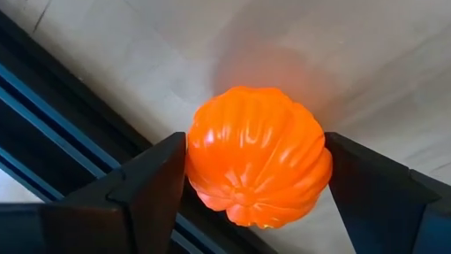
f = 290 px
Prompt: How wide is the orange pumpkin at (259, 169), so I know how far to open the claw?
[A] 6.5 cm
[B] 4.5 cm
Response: [B]

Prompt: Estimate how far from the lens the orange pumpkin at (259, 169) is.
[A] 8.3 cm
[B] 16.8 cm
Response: [A]

